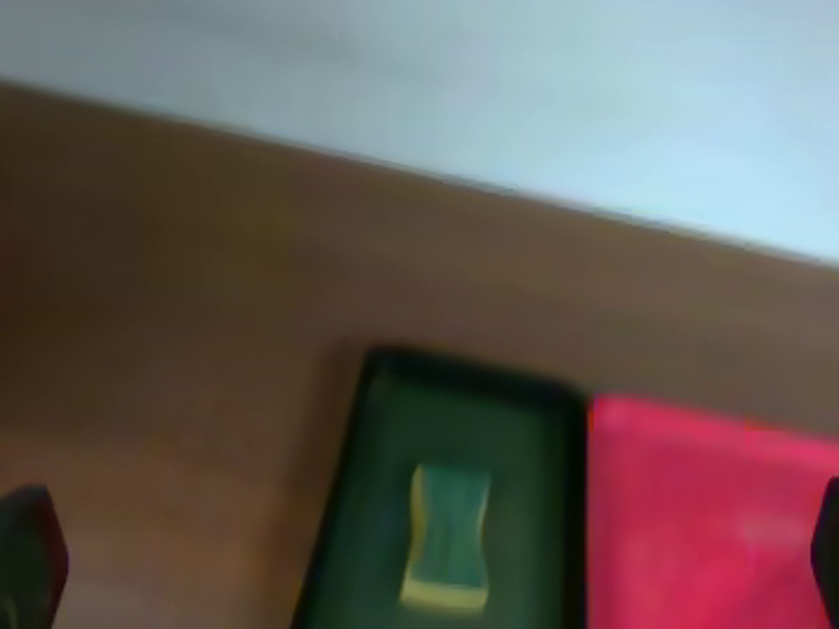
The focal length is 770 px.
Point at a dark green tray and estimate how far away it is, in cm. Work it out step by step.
Position in the image: (451, 413)
Endpoints: (325, 510), (582, 513)
Size in the image = √((582 - 325)² + (513 - 510)²) = 257 px
Physical size ≈ 19.5 cm
Distance from the camera = focal length × physical size / size in the image = 770 × 19.5 / 257 = 58.4 cm
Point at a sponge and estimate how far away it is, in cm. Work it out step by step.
Position in the image: (446, 585)
Endpoints: (442, 610), (455, 469)
Size in the image = √((455 - 442)² + (610 - 469)²) = 142 px
Physical size ≈ 9.8 cm
Distance from the camera = focal length × physical size / size in the image = 770 × 9.8 / 142 = 53.1 cm
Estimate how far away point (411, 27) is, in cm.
76.8
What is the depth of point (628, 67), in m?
0.765
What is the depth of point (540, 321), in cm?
74.1
